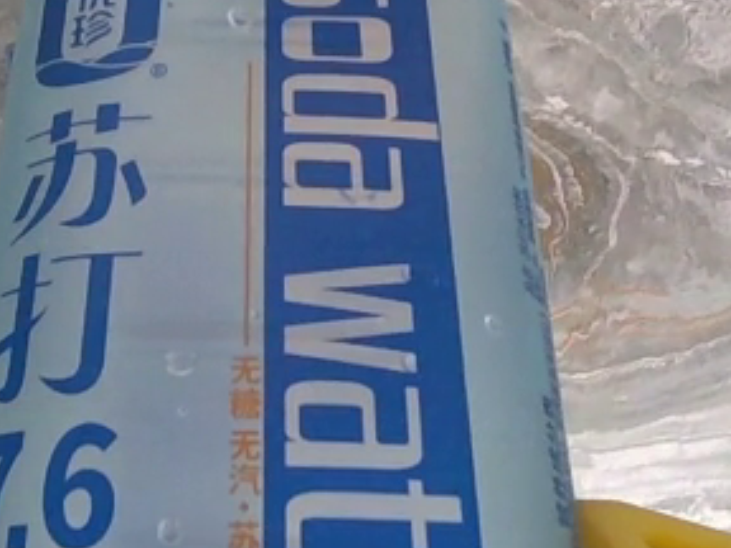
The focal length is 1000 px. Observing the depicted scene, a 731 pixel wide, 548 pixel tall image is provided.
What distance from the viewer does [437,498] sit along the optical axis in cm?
7.7

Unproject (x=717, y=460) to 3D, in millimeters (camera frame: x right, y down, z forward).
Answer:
(91, 48, 278)

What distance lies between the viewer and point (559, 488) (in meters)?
0.084

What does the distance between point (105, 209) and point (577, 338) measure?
20.4 centimetres

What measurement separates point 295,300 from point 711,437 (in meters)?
0.222

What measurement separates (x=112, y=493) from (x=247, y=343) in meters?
0.015

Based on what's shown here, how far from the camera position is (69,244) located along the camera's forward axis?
8.3cm

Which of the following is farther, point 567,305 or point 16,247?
point 567,305

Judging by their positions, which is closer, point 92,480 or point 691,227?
point 92,480

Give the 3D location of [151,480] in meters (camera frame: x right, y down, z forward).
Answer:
(-0.016, 0.015, 0.075)

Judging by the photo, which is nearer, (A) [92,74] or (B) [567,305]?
(A) [92,74]

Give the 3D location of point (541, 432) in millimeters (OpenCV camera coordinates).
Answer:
(14, 13, 84)

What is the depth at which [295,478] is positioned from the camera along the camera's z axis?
7.6 cm

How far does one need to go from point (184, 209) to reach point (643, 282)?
0.212 meters

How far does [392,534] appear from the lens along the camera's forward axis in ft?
0.247

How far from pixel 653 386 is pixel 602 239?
0.133ft

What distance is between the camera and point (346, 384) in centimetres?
7.9

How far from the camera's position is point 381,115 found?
91mm

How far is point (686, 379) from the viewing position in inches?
10.93

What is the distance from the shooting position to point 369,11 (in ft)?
0.314

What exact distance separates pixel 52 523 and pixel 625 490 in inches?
8.67
